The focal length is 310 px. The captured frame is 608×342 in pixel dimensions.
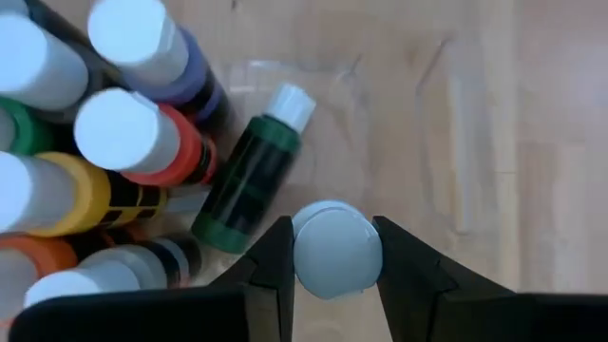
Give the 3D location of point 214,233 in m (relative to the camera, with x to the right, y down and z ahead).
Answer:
(-0.048, 0.030, 0.158)

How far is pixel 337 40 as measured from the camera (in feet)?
0.70

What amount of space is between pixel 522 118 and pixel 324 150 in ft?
0.47

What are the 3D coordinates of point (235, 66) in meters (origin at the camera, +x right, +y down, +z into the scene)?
(-0.049, -0.073, 0.208)

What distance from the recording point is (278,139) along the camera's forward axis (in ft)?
0.54

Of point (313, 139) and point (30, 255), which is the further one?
point (313, 139)

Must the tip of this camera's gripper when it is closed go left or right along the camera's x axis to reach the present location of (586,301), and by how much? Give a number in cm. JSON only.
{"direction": "right", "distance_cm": 2.2}

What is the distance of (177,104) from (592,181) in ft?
0.89

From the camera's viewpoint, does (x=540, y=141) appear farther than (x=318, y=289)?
Yes

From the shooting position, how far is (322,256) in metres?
0.09

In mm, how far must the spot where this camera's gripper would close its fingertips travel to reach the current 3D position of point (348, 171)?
99

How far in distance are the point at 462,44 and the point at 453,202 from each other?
0.11 metres

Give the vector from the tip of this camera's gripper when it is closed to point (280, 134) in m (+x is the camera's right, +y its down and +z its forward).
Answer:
(-0.024, -0.040, 0.055)

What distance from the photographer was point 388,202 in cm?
20.4

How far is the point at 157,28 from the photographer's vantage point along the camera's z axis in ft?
0.34

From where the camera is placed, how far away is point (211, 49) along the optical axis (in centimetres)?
20.9

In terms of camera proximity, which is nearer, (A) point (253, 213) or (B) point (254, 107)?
(A) point (253, 213)

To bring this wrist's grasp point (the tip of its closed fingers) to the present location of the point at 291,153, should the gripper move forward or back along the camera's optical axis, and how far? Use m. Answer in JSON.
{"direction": "forward", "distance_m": 0.061}

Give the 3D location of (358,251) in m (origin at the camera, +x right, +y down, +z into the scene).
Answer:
(0.015, 0.022, 0.088)

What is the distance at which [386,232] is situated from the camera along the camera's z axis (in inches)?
3.57

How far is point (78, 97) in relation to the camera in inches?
4.56

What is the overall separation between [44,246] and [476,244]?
0.23 meters

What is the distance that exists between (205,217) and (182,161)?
0.05 meters

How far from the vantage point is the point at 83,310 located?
3.6 centimetres

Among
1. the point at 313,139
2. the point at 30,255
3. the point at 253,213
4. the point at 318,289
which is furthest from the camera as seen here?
the point at 313,139

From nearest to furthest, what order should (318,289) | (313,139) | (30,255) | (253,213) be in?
1. (318,289)
2. (30,255)
3. (253,213)
4. (313,139)

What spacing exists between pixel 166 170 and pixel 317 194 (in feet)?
0.34
